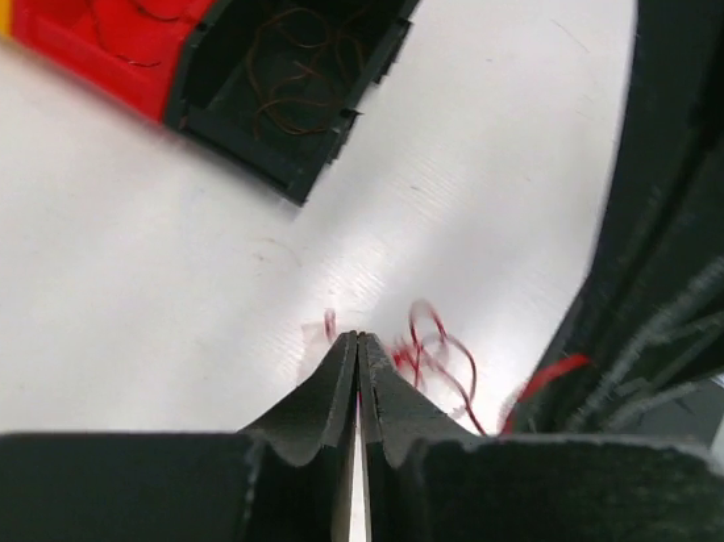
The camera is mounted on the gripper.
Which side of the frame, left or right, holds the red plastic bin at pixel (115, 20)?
left
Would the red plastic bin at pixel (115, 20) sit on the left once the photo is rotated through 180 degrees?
no
